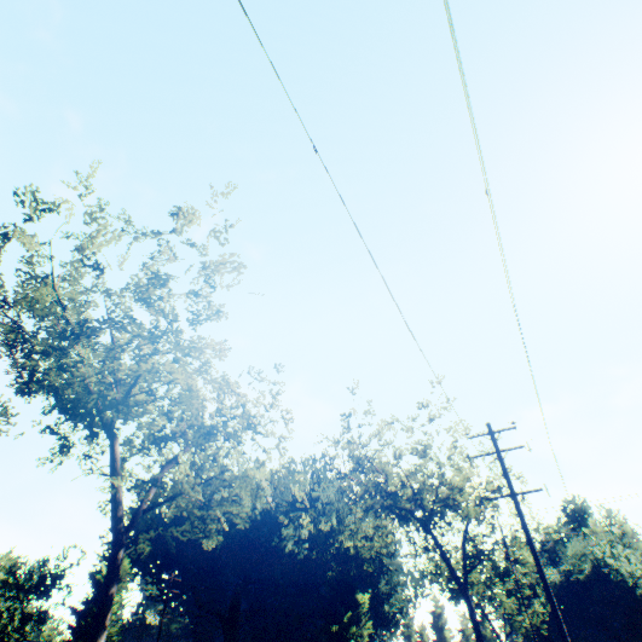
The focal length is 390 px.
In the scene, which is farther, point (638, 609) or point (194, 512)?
point (638, 609)

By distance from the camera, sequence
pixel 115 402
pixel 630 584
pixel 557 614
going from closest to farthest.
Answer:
1. pixel 557 614
2. pixel 115 402
3. pixel 630 584

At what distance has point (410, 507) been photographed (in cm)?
4082

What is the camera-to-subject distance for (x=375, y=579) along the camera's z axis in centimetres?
6385

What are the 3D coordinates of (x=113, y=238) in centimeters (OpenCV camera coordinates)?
(-923, -360, 1720)

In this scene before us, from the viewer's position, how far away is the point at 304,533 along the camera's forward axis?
57420 millimetres

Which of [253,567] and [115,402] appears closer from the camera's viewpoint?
[115,402]

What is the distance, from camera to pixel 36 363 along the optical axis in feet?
50.8

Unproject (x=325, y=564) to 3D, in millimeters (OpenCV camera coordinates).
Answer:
(679, 36112, 56873)

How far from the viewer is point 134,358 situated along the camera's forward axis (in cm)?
1453

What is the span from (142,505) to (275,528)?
156ft

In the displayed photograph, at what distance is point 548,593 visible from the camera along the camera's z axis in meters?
12.3

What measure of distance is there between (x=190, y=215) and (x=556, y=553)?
90147mm

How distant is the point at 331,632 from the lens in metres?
52.2

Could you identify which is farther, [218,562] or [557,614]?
[218,562]

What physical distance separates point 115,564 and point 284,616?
176ft

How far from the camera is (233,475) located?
66.2ft

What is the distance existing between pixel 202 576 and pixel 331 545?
18.2 m

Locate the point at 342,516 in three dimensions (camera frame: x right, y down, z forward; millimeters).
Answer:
(3295, 30153, 58934)

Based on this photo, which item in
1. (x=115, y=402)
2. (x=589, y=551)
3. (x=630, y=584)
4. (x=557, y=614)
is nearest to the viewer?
(x=557, y=614)

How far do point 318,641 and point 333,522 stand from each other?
1550cm

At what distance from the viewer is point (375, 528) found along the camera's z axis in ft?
185

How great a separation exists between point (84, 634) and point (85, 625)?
0.99 m
